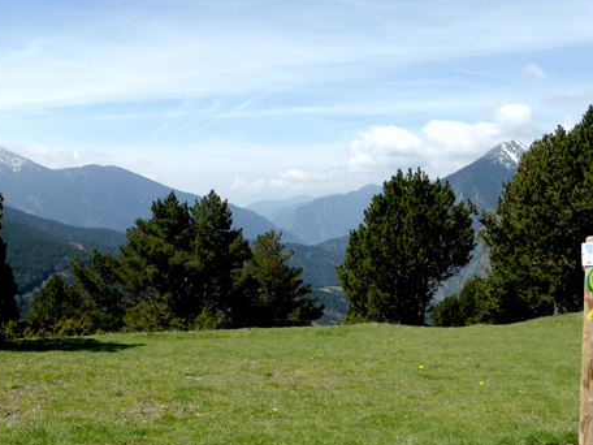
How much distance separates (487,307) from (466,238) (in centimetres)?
929

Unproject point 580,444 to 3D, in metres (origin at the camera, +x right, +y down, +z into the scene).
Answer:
(4.60, 3.59, 7.49)

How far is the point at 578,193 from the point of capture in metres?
37.1

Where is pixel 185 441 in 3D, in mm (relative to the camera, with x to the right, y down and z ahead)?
(-1738, 3437, 7411)

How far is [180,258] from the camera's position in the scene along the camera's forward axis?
5464cm

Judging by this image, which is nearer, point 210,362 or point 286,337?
point 210,362

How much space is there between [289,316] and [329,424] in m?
54.4

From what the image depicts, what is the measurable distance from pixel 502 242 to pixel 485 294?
6176mm

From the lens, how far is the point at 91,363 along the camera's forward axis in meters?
16.7

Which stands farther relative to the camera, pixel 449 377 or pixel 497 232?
pixel 497 232

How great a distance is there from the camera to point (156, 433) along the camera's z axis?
7.79 meters

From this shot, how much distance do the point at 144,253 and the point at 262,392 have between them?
46078 mm

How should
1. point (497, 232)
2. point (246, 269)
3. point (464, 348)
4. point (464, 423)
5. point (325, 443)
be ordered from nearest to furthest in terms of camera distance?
point (325, 443) < point (464, 423) < point (464, 348) < point (497, 232) < point (246, 269)

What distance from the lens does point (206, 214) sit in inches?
2373

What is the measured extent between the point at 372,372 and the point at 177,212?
47016mm

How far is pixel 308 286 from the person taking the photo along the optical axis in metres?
66.7

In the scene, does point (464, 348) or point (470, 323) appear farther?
point (470, 323)

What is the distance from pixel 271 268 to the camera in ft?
208

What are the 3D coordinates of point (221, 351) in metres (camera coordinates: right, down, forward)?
(-3.44, 5.99, 21.97)

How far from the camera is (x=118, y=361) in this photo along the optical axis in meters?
18.0

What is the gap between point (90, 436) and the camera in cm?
738

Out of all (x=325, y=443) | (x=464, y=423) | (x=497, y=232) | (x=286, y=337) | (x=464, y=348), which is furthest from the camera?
(x=497, y=232)

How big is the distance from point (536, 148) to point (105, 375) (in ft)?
145
